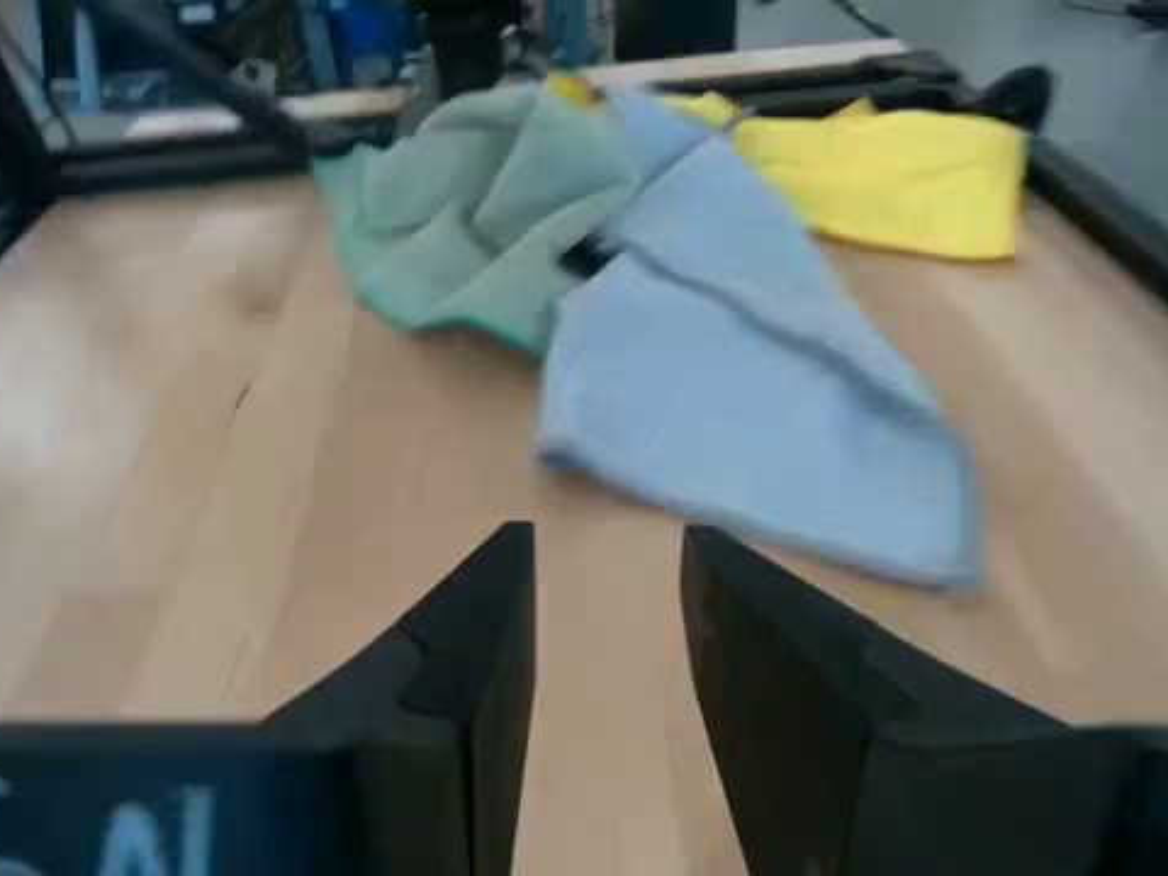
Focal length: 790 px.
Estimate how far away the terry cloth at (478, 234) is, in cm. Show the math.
Actual size ≈ 17.8 cm
Edge pixels: (359, 291), (628, 164)
Apparent size = √((628 - 359)² + (291 - 164)²) = 297 px
Distance = focal length × actual size / apparent size = 790 × 17.8 / 297 = 47.3 cm
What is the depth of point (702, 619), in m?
0.10
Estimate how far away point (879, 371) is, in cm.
35.2
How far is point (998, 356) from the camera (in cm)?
38.0
